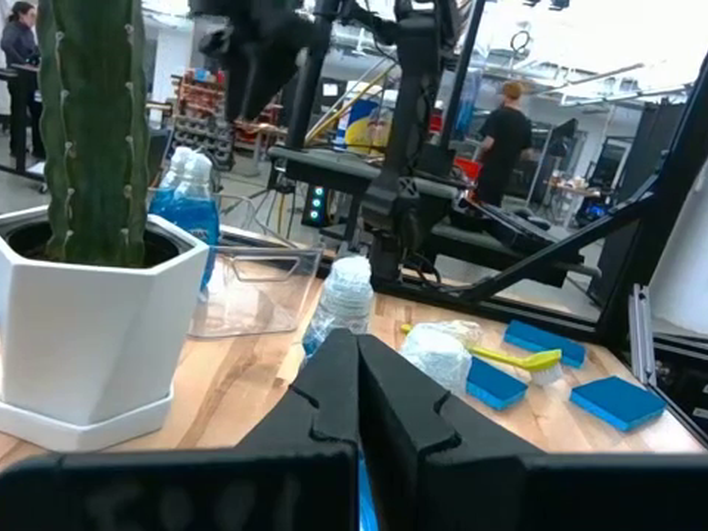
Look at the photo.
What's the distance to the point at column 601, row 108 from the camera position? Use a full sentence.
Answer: The depth of the point at column 601, row 108 is 4129 millimetres.
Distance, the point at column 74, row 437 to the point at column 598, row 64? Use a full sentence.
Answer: The segment joining the point at column 74, row 437 and the point at column 598, row 64 has a length of 4743 millimetres.
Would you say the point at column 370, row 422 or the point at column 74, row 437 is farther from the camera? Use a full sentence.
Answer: Comparing how far the point at column 370, row 422 and the point at column 74, row 437 are from the camera, the farther is the point at column 74, row 437.
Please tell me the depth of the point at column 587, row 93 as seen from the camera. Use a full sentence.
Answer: The camera's distance to the point at column 587, row 93 comes out to 4125 millimetres.
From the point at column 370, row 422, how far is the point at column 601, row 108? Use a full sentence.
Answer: A straight line from the point at column 370, row 422 to the point at column 601, row 108 would be 4723 millimetres long.
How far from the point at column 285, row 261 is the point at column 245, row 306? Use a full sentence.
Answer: The estimated distance from the point at column 285, row 261 to the point at column 245, row 306 is 74 millimetres.
